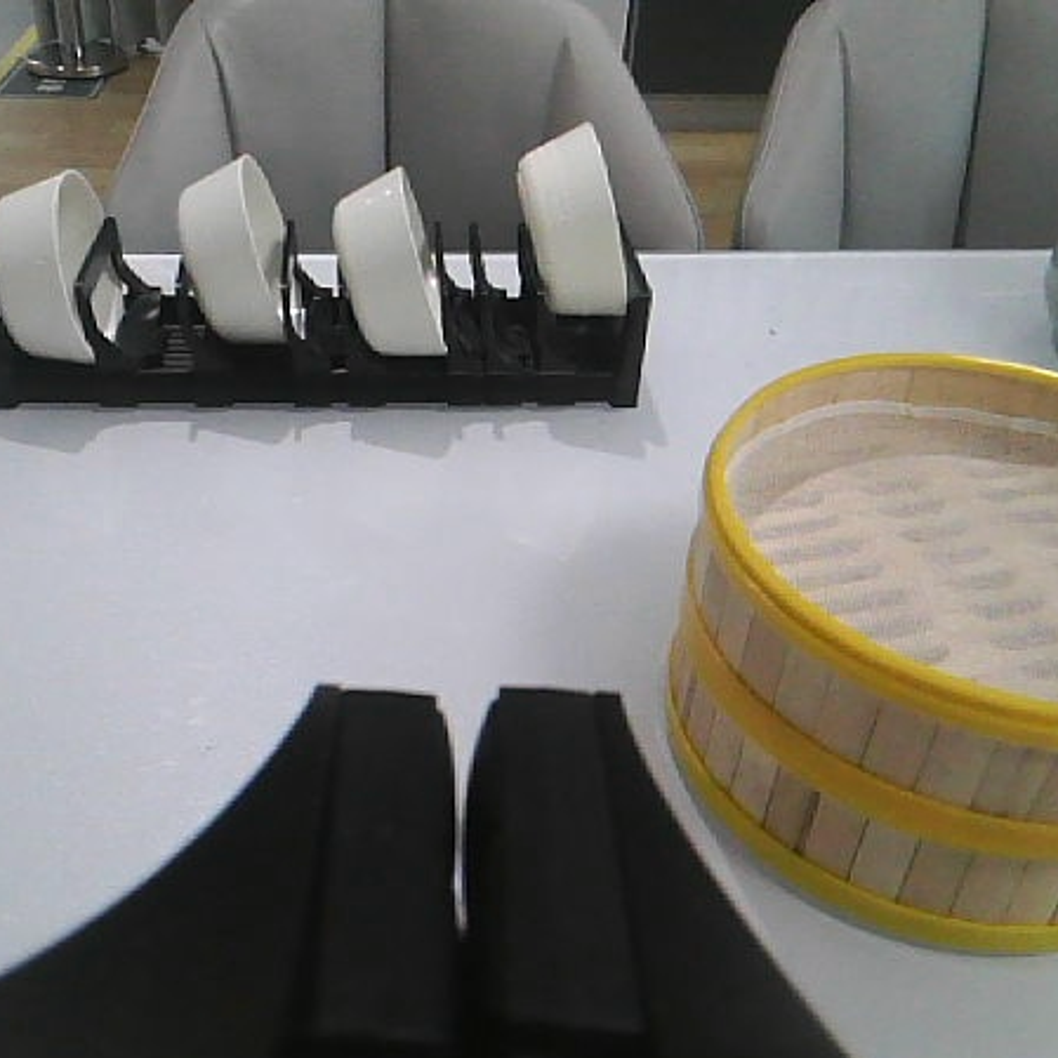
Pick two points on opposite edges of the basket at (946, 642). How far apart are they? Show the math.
Real size ≈ 24.8 cm
Opposite edges: (942, 356), (942, 943)
Size in the image = 943 - 356 = 587 px
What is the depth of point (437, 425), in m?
0.71
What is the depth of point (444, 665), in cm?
54.5
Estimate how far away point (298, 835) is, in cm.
8.8
